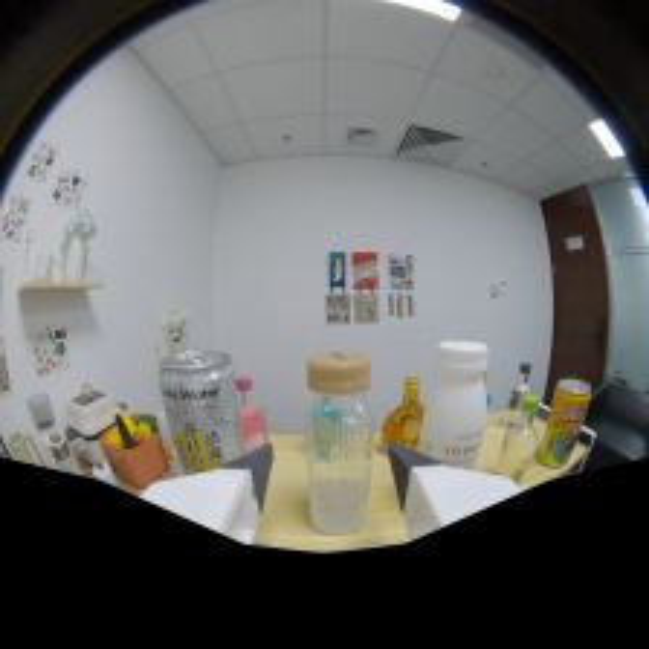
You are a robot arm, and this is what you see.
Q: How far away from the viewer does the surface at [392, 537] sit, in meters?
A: 0.138 meters.
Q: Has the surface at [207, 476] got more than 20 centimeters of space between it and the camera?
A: No.
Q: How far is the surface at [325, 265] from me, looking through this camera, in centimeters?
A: 194.4 centimeters.
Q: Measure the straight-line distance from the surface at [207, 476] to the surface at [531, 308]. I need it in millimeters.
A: 2966 millimeters.
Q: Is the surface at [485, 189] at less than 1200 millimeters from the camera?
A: No.
